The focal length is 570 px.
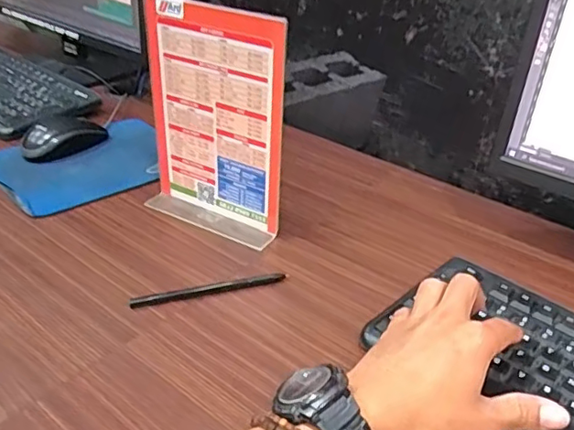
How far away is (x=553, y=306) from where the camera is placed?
0.465 metres

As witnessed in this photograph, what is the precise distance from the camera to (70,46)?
0.987 meters

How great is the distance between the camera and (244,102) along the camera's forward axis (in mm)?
525

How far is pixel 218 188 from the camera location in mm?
587

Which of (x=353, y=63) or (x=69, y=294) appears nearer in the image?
(x=69, y=294)

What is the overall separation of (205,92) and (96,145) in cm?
24.4

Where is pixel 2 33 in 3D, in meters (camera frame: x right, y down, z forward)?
(-0.618, -0.393, 1.251)

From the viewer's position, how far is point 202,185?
0.599m

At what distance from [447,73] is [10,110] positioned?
0.576 meters

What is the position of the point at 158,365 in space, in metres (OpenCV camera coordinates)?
(-0.095, 0.112, 0.416)

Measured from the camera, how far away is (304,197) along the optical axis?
2.116ft

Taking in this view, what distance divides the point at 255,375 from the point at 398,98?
1.458 feet

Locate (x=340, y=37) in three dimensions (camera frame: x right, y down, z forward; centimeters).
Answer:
(6.9, -23.1, 75.4)

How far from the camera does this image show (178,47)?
53.4 centimetres

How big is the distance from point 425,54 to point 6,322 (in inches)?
20.80

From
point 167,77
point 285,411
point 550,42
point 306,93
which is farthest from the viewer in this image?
point 306,93

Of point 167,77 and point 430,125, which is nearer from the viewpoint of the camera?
point 167,77

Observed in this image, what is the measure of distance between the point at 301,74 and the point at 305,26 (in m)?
0.065

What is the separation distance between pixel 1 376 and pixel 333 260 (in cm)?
30.0

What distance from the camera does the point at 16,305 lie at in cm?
46.8

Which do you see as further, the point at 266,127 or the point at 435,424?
the point at 266,127

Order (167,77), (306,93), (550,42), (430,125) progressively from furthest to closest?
(306,93) > (430,125) > (167,77) > (550,42)

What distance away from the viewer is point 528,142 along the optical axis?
1.714 ft
